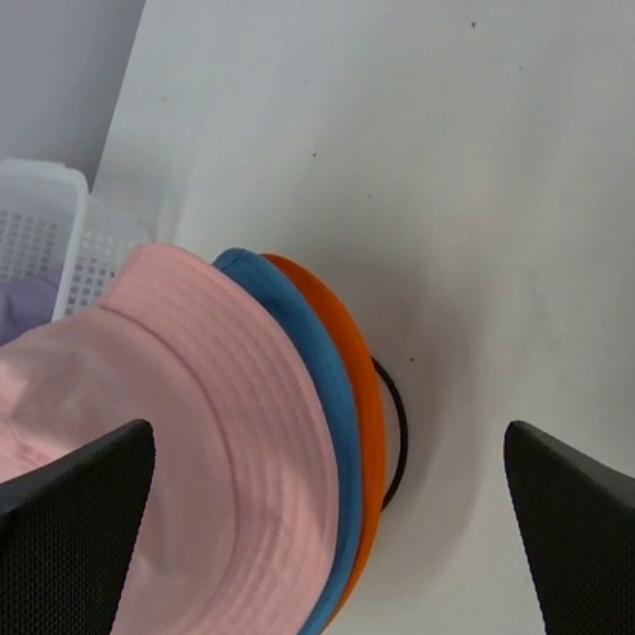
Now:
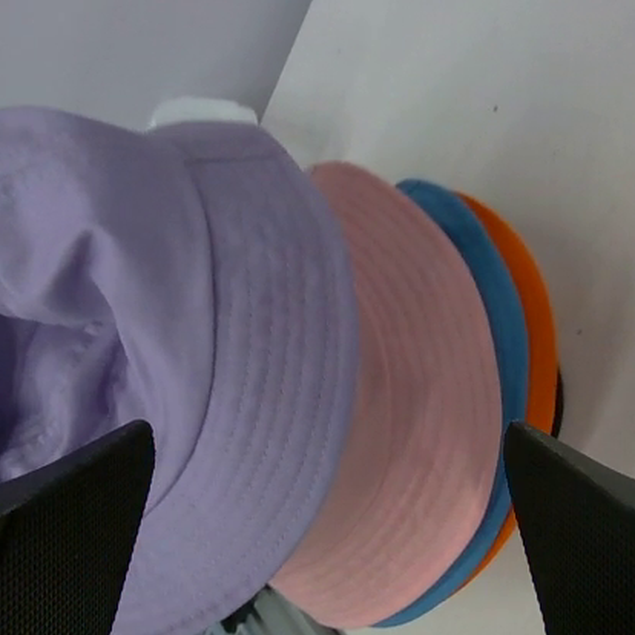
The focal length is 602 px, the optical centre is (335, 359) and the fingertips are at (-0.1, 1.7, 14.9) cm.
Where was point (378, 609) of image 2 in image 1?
out of view
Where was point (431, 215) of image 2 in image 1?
[253, 287]
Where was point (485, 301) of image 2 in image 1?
[310, 366]
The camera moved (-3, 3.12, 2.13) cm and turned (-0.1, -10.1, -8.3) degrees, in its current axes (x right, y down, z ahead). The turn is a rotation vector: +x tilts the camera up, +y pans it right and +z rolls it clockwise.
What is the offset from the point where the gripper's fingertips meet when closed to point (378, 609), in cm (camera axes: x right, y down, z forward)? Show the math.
Match in image 1: out of view, so can't triangulate
Depth ≈ 29.8 cm
Right of the camera = (x - centre x) · depth / focal length = (378 - 335) · 29.8 / 602 = 2.1 cm
Down from the camera = (y - centre y) · depth / focal length = (609 - 359) · 29.8 / 602 = 12.4 cm
Offset = (right, down, depth) - fingertips = (2.1, 12.4, 29.8) - (-0.1, 1.7, 14.9) = (2.2, 10.7, 14.9) cm
Between the fingers? no
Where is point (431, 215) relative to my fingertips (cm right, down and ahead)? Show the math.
Match in image 1: (253, 287)
Lens distortion: small
Without the rotation = (253, 287) rotated by (0.1, 10.1, 8.3) degrees = (370, 283)
Shift in y = 283 - 215 = 68 px
Pixels from centre = 283 - 359 = -76 px
Depth = (focal length · move down - pixels from centre · move ahead) / shift = (602 · 3.12 - (-76) · 2.13) / 68 = (1878.24 - (-161.88)) / 68 = 2040.12 / 68 = 30.0 cm
Right of the camera = (x - centre x) · depth / focal length = (431 - 335) · 30.0 / 602 = 4.8 cm
Down from the camera = (y - centre y) · depth / focal length = (215 - 359) · 30.0 / 602 = -7.2 cm
Offset = (right, down, depth) - fingertips = (4.8, -7.2, 30.0) - (-0.1, 1.7, 14.9) = (4.9, -8.9, 15.1) cm
Between the fingers? no
